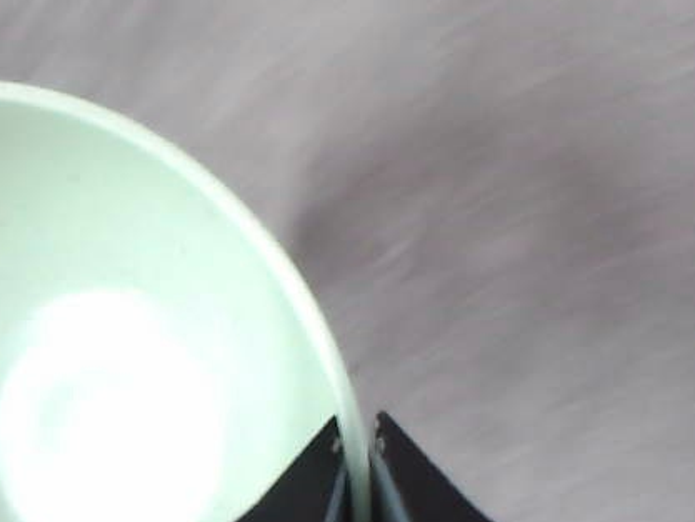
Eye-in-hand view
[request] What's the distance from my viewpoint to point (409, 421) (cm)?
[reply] ~26.1 cm
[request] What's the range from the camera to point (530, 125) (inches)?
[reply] ~10.7 in
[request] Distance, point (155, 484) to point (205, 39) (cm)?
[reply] ~21.0 cm
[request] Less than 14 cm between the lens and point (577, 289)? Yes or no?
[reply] no
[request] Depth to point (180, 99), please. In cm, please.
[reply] ~31.6 cm
